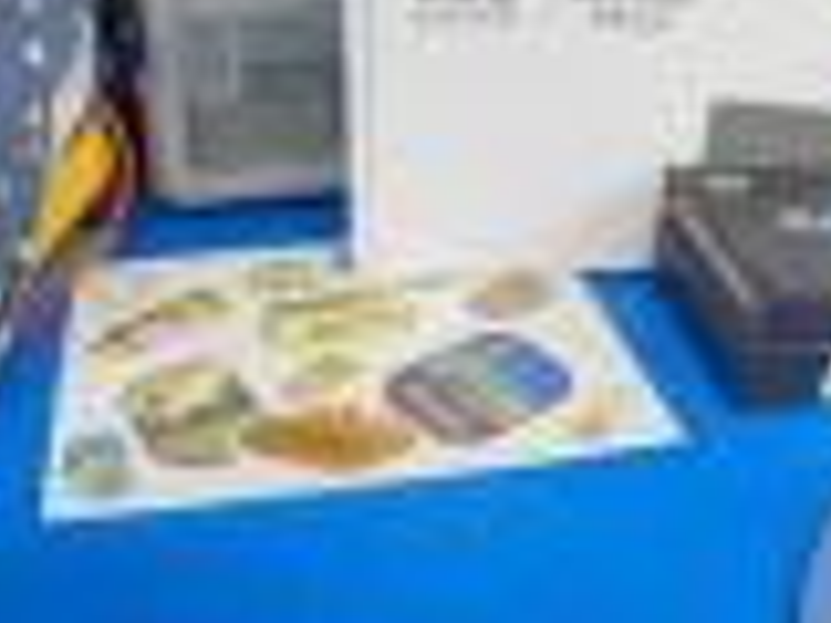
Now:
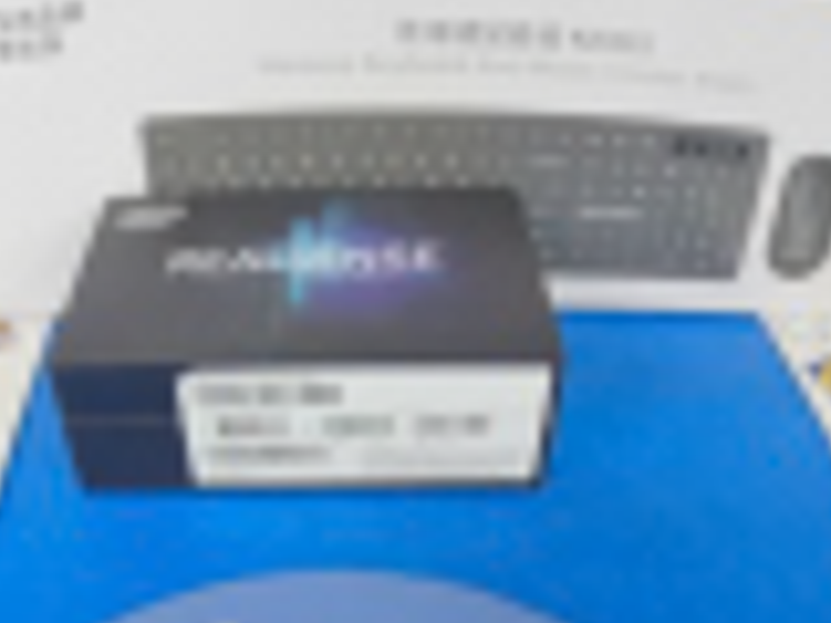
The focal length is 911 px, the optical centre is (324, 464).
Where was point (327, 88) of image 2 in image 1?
out of view
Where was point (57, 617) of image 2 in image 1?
[793, 511]
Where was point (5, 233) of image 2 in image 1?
[562, 190]
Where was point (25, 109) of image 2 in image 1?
[619, 74]
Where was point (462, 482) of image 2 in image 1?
out of view
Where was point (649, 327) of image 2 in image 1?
out of view
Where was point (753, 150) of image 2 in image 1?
out of view
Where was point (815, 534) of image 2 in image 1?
out of view
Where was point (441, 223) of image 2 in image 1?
out of view
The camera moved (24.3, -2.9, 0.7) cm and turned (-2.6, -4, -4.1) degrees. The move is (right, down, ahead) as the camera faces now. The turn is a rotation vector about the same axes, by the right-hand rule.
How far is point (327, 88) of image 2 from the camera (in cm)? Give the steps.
Match in image 1: out of view, so can't triangulate
Depth: about 27.9 cm
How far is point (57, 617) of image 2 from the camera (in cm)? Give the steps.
Match in image 1: (793, 511)
Lens distortion: too large to triangulate
Depth: about 24.8 cm
